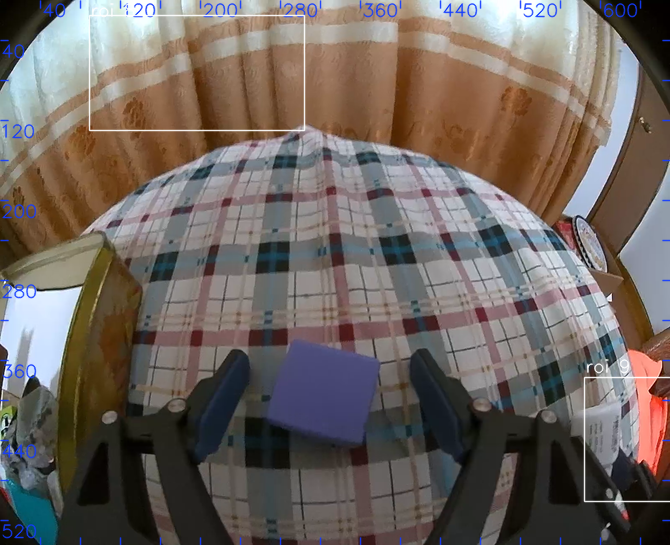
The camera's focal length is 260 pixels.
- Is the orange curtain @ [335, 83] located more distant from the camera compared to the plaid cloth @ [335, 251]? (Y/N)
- Y
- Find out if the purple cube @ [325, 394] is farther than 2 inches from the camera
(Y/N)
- Y
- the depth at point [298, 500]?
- about 3.2 inches
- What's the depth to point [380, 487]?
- about 3.3 inches
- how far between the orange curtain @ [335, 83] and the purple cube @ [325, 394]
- about 15.9 inches
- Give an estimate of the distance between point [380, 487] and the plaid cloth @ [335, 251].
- about 5.2 inches
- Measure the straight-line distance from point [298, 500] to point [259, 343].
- about 3.1 inches
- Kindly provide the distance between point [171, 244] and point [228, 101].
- about 12.2 inches
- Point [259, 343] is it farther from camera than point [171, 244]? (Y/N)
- N
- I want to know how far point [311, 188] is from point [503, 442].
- about 7.6 inches
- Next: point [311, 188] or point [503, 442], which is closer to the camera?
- point [503, 442]
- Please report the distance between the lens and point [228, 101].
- about 12.3 inches
